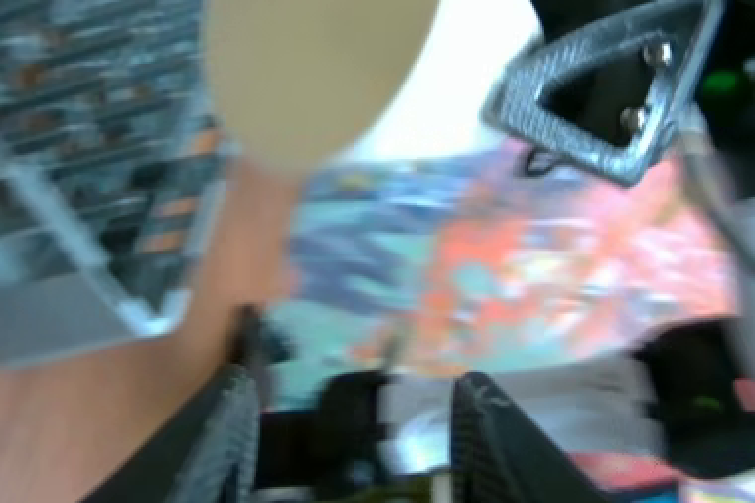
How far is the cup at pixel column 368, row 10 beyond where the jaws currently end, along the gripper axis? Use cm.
7.2 cm
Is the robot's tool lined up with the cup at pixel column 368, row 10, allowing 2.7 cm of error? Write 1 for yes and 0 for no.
0
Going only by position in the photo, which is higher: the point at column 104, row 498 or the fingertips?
the fingertips
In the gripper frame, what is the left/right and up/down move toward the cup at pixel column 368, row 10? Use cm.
right by 0.4 cm, up by 4.1 cm
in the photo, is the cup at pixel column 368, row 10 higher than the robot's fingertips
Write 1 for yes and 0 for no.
1
